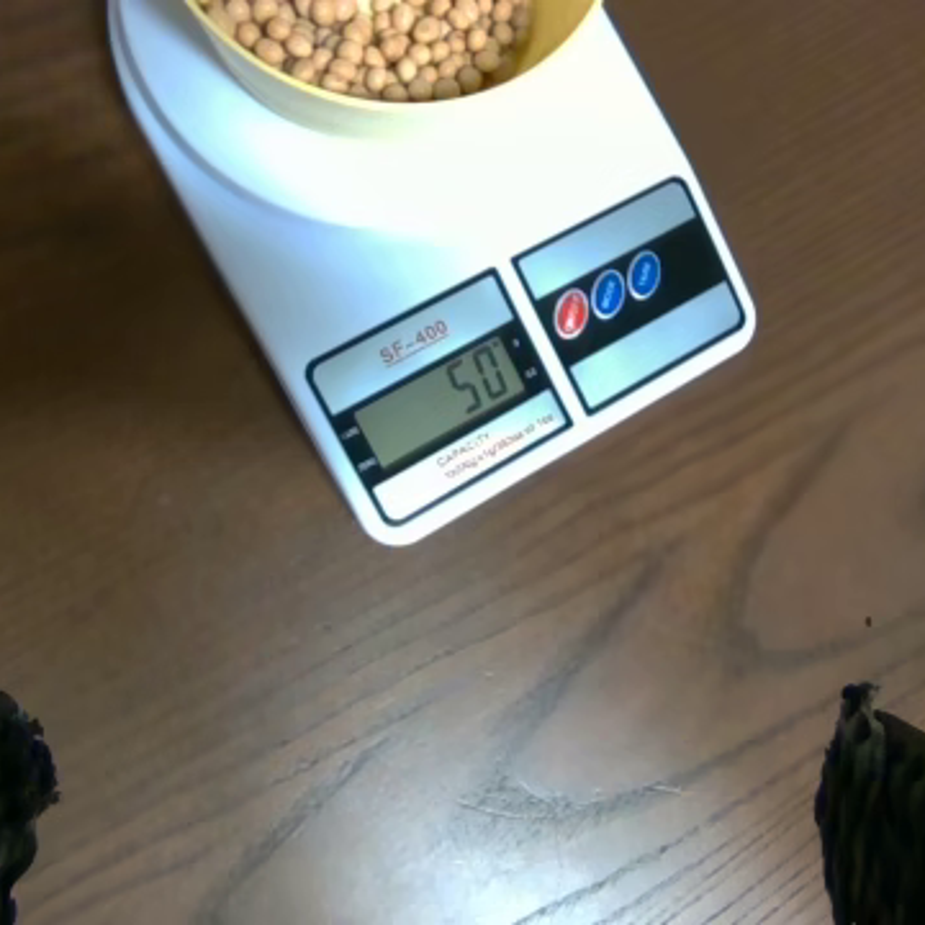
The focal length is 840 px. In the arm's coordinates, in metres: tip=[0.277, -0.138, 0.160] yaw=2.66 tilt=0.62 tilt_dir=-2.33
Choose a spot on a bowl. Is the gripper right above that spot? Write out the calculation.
Bowl: pixel (327, 111)
Spot straight below the gripper: (330, 645)
Gap right in the picture ≈ -0.011 m
Gap up in the picture ≈ 0.131 m
Picture right, in the arm's axes = (cos(yaw), sin(yaw)) = (cos(2.66), sin(2.66)) = (-0.886, 0.463)
Picture up, in the arm's axes = (-sin(yaw), cos(yaw)) = (-0.463, -0.886)
Move = gap right × picture right + gap up × picture up = -0.011 × (-0.886, 0.463) + 0.131 × (-0.463, -0.886) = (-0.051, -0.121) m
New position = tip + move = (0.277, -0.138) + (-0.051, -0.121) = (0.226, -0.259) m
Distance to move = √((-0.051)² + (-0.121)²) = 0.131 m
Lined up (within 0.02 m)? 0.131 ≥ 0.02, so no
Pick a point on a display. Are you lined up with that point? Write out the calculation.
Display: pixel (471, 381)
Spot straight below the gripper: (330, 645)
Gap right in the picture ≈ 0.038 m
Gap up in the picture ≈ 0.080 m
Picture right, in the arm's axes = (cos(yaw), sin(yaw)) = (cos(2.66), sin(2.66)) = (-0.886, 0.463)
Picture up, in the arm's axes = (-sin(yaw), cos(yaw)) = (-0.463, -0.886)
Move = gap right × picture right + gap up × picture up = 0.038 × (-0.886, 0.463) + 0.080 × (-0.463, -0.886) = (-0.071, -0.053) m
New position = tip + move = (0.277, -0.138) + (-0.071, -0.053) = (0.206, -0.191) m
Distance to move = √((-0.071)² + (-0.053)²) = 0.089 m
Lined up (within 0.02 m)? 0.089 ≥ 0.02, so no
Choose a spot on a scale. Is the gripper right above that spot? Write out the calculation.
Scale: pixel (481, 278)
Spot straight below the gripper: (330, 645)
Gap right in the picture ≈ 0.040 m
Gap up in the picture ≈ 0.111 m
Picture right, in the arm's axes = (cos(yaw), sin(yaw)) = (cos(2.66), sin(2.66)) = (-0.886, 0.463)
Picture up, in the arm's axes = (-sin(yaw), cos(yaw)) = (-0.463, -0.886)
Move = gap right × picture right + gap up × picture up = 0.040 × (-0.886, 0.463) + 0.111 × (-0.463, -0.886) = (-0.087, -0.080) m
New position = tip + move = (0.277, -0.138) + (-0.087, -0.080) = (0.190, -0.218) m
Distance to move = √((-0.087)² + (-0.080)²) = 0.118 m
Lined up (within 0.02 m)? 0.118 ≥ 0.02, so no
